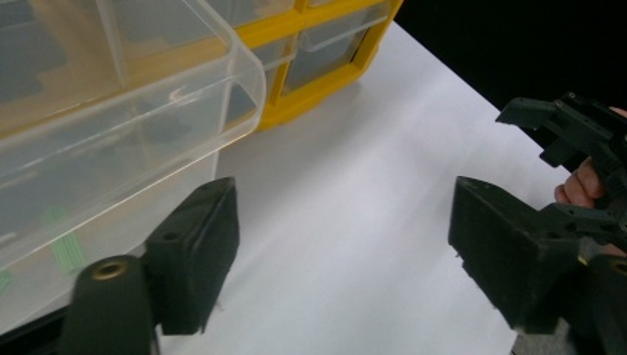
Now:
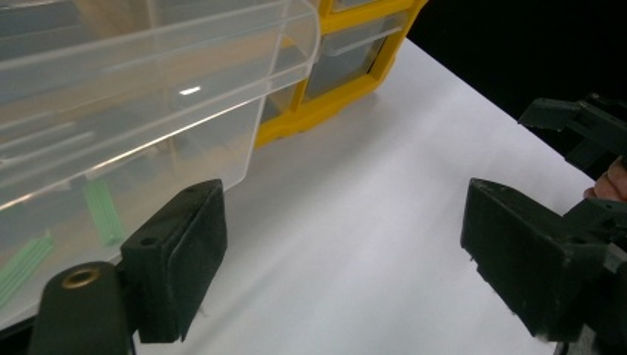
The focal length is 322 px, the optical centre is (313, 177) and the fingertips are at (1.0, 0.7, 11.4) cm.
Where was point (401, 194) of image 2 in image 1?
[381, 187]
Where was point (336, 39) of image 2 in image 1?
[314, 33]
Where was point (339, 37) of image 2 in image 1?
[317, 32]
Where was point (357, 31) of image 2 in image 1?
[337, 24]
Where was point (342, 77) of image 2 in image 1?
[324, 66]
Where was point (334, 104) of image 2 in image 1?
[315, 95]
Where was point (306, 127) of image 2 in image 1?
[287, 120]
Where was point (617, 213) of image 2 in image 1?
[579, 219]
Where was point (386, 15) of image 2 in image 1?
[369, 6]
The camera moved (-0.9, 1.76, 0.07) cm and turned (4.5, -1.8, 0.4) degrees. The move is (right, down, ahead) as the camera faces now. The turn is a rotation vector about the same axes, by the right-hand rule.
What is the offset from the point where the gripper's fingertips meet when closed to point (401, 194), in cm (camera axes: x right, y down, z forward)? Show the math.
Match in image 1: (381, 187)
Lens distortion: small
With the camera's turn undone = (381, 187) rotated by (-4.5, 1.8, -0.4) degrees = (392, 212)
Shift in y = 212 - 194 = 18 px
Pixels from centre = 212 - 177 = 35 px
Depth = (focal length * move down - pixels from centre * move ahead) / shift = (322 * 1.76 - 35 * 0.07) / 18 = (566.72 - 2.45) / 18 = 564.27 / 18 = 31.3 cm
Right of the camera = (x - centre x) * depth / focal length = (401 - 313) * 31.3 / 322 = 8.6 cm
Down from the camera = (y - centre y) * depth / focal length = (194 - 177) * 31.3 / 322 = 1.7 cm
From the fingertips = (right, down, depth) - fingertips = (8.6, 1.7, 31.3) - (1.0, 0.7, 11.4) = (7.6, 1.0, 19.9) cm
Between the fingers? no
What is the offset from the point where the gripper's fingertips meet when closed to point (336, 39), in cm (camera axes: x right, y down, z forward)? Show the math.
Match in image 1: (314, 33)
Lens distortion: small
With the camera's turn undone = (314, 33) rotated by (-4.5, 1.8, -0.4) degrees = (323, 62)
Shift in y = 62 - 39 = 23 px
Pixels from centre = 62 - 177 = -115 px
Depth = (focal length * move down - pixels from centre * move ahead) / shift = (322 * 1.76 - (-115) * 0.07) / 23 = (566.72 - (-8.05)) / 23 = 574.77 / 23 = 25.0 cm
Right of the camera = (x - centre x) * depth / focal length = (336 - 313) * 25.0 / 322 = 1.8 cm
Down from the camera = (y - centre y) * depth / focal length = (39 - 177) * 25.0 / 322 = -10.7 cm
From the fingertips = (right, down, depth) - fingertips = (1.8, -10.7, 25.0) - (1.0, 0.7, 11.4) = (0.8, -11.4, 13.6) cm
Between the fingers? no
